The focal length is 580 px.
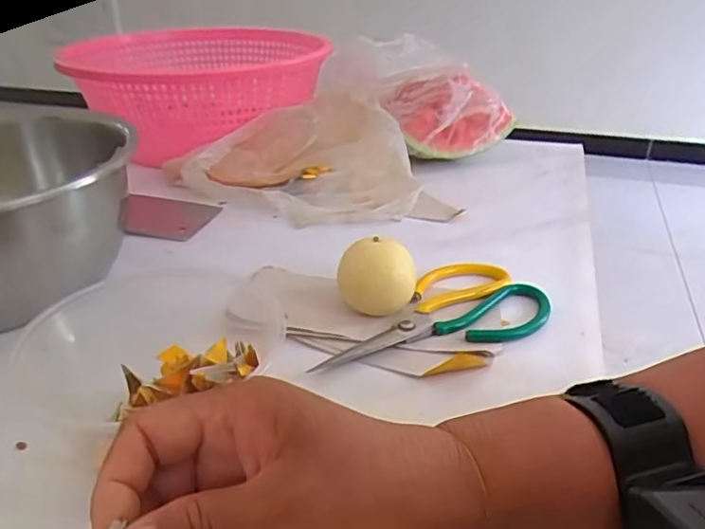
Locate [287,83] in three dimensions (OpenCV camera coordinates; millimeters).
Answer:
(-74, -205, 653)

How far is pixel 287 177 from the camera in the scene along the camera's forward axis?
627 mm

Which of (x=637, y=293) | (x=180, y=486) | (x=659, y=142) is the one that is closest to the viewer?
(x=180, y=486)

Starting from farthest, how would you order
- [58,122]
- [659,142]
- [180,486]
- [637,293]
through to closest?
[659,142], [637,293], [58,122], [180,486]

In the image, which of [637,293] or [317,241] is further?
[637,293]

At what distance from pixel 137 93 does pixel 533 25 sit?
614 millimetres

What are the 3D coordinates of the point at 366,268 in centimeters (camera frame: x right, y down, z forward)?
(1.1, 0.3, 44.4)

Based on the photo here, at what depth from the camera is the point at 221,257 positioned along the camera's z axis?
55.0cm

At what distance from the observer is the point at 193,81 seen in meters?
0.60

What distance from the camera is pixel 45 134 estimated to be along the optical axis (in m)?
0.55

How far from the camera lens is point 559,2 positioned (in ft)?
3.00

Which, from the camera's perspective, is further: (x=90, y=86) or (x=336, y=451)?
(x=90, y=86)

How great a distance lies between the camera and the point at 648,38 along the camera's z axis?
3.725 feet

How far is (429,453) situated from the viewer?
0.20 m

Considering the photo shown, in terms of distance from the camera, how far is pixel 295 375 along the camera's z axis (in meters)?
0.40

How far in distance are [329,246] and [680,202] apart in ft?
3.58

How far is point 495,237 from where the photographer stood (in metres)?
0.58

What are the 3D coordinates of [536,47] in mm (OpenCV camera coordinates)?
(305, -359, 953)

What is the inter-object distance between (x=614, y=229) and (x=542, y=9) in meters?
0.58

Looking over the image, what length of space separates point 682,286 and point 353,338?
1.05 meters

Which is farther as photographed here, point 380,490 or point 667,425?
point 667,425

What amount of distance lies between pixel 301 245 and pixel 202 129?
196 mm

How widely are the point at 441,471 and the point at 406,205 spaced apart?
41.4 cm
